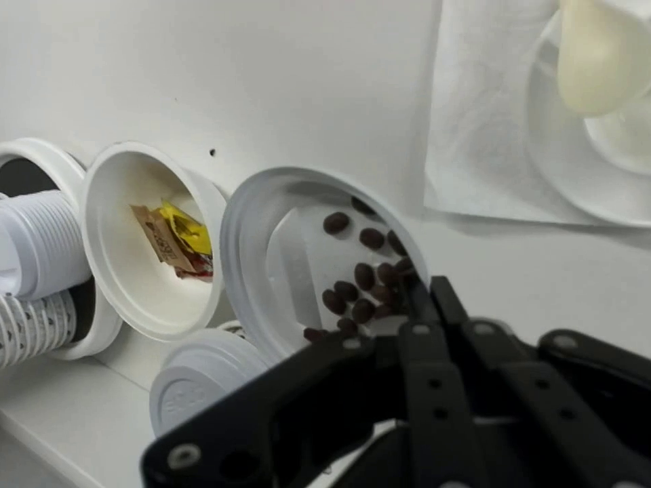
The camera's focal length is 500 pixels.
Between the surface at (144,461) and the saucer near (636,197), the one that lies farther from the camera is the saucer near (636,197).
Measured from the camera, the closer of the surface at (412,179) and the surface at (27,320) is the surface at (412,179).
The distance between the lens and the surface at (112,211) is 41.9 cm.
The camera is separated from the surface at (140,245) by 43.9 cm.
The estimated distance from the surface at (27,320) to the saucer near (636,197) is 49.6 cm.
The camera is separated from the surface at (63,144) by 49.6 cm.
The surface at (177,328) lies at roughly 38.9 cm from the camera.
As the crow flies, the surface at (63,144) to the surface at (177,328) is 24.2 cm.
